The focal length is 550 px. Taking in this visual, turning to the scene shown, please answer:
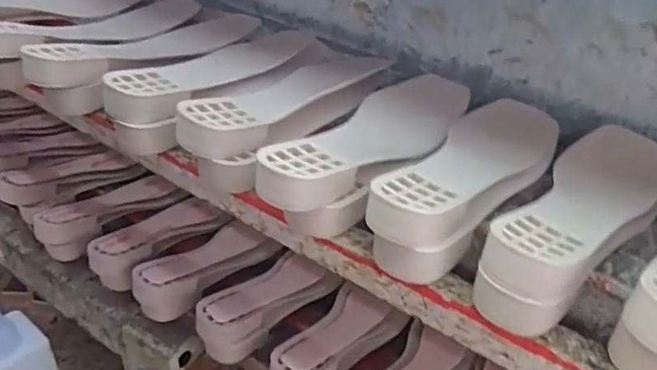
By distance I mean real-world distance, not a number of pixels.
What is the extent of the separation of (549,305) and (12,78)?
0.55 meters

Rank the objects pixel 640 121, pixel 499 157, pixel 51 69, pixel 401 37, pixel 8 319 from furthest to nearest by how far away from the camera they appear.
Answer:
1. pixel 8 319
2. pixel 401 37
3. pixel 640 121
4. pixel 51 69
5. pixel 499 157

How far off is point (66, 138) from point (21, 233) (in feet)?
0.56

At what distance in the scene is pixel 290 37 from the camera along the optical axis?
0.62 m

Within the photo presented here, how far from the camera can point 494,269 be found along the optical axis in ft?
1.04

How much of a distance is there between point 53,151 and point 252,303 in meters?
0.48

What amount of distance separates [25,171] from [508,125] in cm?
65.6

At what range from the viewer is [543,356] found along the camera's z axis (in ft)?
1.05

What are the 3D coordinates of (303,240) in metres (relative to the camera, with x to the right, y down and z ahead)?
(-0.019, 0.042, 0.417)

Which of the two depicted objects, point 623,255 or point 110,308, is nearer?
point 623,255

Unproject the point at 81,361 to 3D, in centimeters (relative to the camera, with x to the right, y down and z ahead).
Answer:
(-42.4, 30.3, 98.0)

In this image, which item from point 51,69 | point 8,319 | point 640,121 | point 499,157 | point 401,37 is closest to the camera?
point 499,157

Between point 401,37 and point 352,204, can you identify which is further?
point 401,37

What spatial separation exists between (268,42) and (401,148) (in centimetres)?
25.2

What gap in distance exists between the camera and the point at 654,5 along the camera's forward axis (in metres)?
0.48

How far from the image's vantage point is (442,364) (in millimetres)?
561

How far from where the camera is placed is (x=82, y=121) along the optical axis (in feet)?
1.82

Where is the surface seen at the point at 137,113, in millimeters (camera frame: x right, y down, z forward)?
(-152, -57, 451)

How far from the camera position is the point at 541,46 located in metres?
0.58

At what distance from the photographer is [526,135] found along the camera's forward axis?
18.63 inches

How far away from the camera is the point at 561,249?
31.5 cm

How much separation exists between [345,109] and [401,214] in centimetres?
17.6
